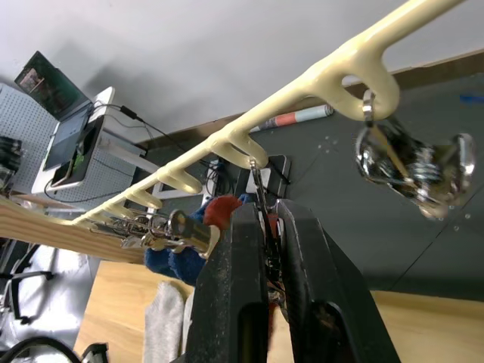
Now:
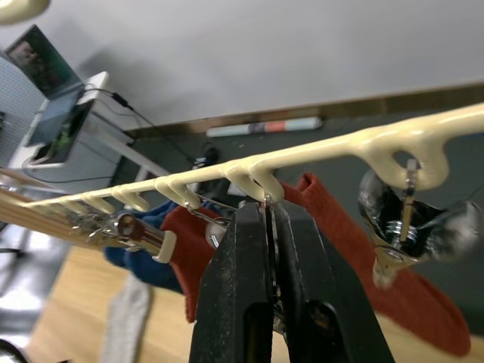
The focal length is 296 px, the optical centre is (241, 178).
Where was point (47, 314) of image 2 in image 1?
[84, 330]
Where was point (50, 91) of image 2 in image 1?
[60, 113]
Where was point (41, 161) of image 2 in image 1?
[61, 182]
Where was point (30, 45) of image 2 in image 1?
[37, 72]
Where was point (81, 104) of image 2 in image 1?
[92, 122]
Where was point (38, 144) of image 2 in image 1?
[56, 166]
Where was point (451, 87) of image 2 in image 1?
[465, 53]
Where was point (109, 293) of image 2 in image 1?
[142, 304]
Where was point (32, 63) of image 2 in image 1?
[41, 88]
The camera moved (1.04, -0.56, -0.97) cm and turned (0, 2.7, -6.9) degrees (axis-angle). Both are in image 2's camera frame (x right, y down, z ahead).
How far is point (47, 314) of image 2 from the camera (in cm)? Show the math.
Match in image 1: (84, 330)
Lens distortion: small
Without the rotation = (84, 330) rotated by (0, -2.7, 6.9) degrees = (48, 313)
Disparity in x = 48 - 47 = 1 px, too small to triangulate
Estimated depth ≈ 58.4 cm
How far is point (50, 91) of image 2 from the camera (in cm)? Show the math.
Match in image 1: (60, 113)
Lens distortion: small
Without the rotation = (60, 113) rotated by (0, -2.7, 6.9) degrees = (50, 88)
Disparity in y = 88 - 91 = -3 px, too small to triangulate
Estimated depth ≈ 123.4 cm
